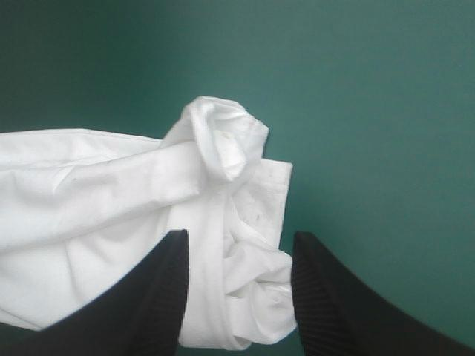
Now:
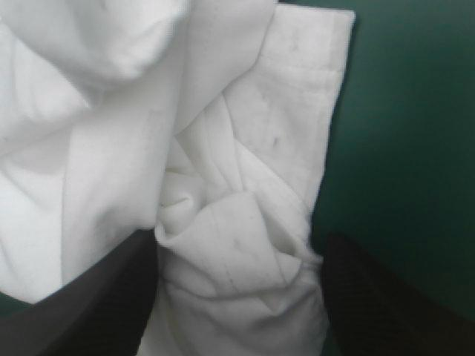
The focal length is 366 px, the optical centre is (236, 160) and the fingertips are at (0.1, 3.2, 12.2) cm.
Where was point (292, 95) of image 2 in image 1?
[268, 194]
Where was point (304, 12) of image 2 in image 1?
[274, 162]
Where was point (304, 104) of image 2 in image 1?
[273, 198]
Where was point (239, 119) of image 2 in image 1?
[239, 207]
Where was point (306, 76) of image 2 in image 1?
[275, 186]
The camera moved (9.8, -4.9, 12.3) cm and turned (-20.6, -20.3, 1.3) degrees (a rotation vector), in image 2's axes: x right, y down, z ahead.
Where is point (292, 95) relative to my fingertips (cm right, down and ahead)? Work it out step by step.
Match in image 1: (268, 194)
Lens distortion: small
With the camera's turn undone = (268, 194) rotated by (20.6, 20.3, -1.3) degrees = (414, 52)
Shift in x = 414 - 292 = 122 px
Pixels from centre = 414 - 236 = 178 px
Depth = (focal length * move right - pixels from centre * move ahead) / shift = (366 * 9.8 - 178 * 12.3) / 122 = (3586.8 - 2189.4) / 122 = 1397.4 / 122 = 11.5 cm
Right of the camera = (x - centre x) * depth / focal length = (292 - 236) * 11.5 / 366 = 1.8 cm
Down from the camera = (y - centre y) * depth / focal length = (95 - 160) * 11.5 / 366 = -2.0 cm
From the fingertips = (right, down, depth) - fingertips = (1.8, -2.0, 11.5) - (0.1, 3.2, 12.2) = (1.7, -5.2, -0.7) cm
Between the fingers? no
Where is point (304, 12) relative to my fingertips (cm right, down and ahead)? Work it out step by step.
Match in image 1: (274, 162)
Lens distortion: small
With the camera's turn undone = (274, 162) rotated by (20.6, 20.3, -1.3) degrees = (424, 13)
Shift in x = 424 - 304 = 120 px
Pixels from centre = 424 - 236 = 188 px
Depth = (focal length * move right - pixels from centre * move ahead) / shift = (366 * 9.8 - 188 * 12.3) / 120 = (3586.8 - 2312.4) / 120 = 1274.4 / 120 = 10.6 cm
Right of the camera = (x - centre x) * depth / focal length = (304 - 236) * 10.6 / 366 = 2.0 cm
Down from the camera = (y - centre y) * depth / focal length = (12 - 160) * 10.6 / 366 = -4.3 cm
From the fingertips = (right, down, depth) - fingertips = (2.0, -4.3, 10.6) - (0.1, 3.2, 12.2) = (1.9, -7.5, -1.6) cm
Between the fingers? no
